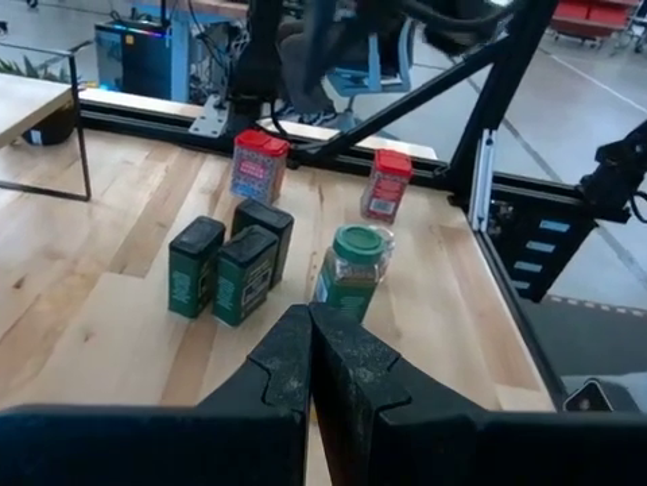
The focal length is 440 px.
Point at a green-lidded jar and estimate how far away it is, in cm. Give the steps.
Pixel: (353, 272)
Opposite edges: (325, 255), (380, 279)
Span in pixels = √((380 - 325)² + (279 - 255)²) = 60 px
Physical span ≈ 5.4 cm
Distance = focal length · physical span / span in pixels = 440 · 5.4 / 60 = 39.6 cm
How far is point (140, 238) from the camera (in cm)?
51.6
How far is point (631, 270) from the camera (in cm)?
235.1
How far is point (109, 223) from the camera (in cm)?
53.2
